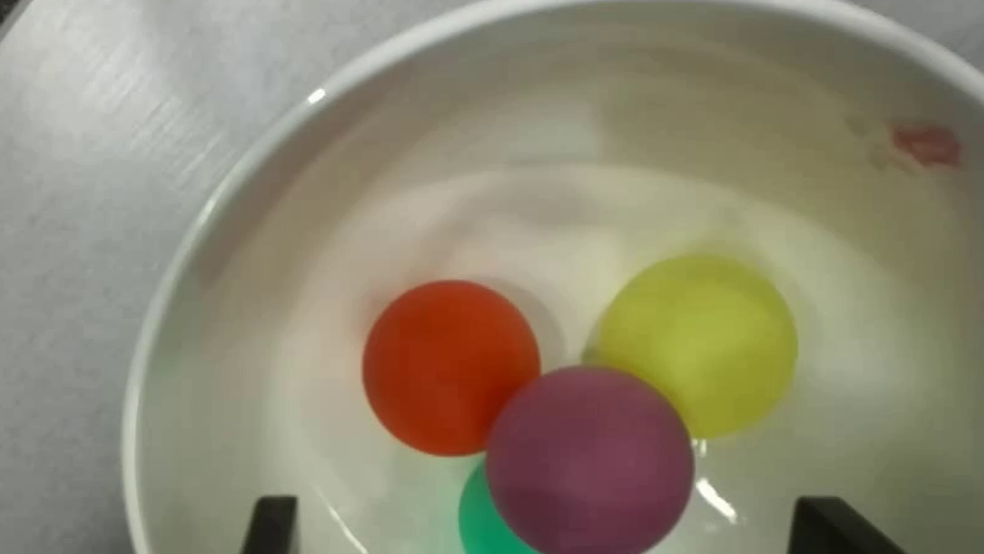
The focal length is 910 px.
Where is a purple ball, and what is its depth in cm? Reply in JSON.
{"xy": [590, 464], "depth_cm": 18.1}
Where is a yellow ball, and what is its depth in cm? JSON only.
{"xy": [704, 344], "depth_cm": 19.5}
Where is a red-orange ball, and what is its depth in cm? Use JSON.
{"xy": [450, 367], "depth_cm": 20.1}
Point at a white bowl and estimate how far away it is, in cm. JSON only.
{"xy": [941, 322], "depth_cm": 17.7}
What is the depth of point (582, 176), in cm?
20.2
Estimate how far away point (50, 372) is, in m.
0.255
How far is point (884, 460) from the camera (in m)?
0.198
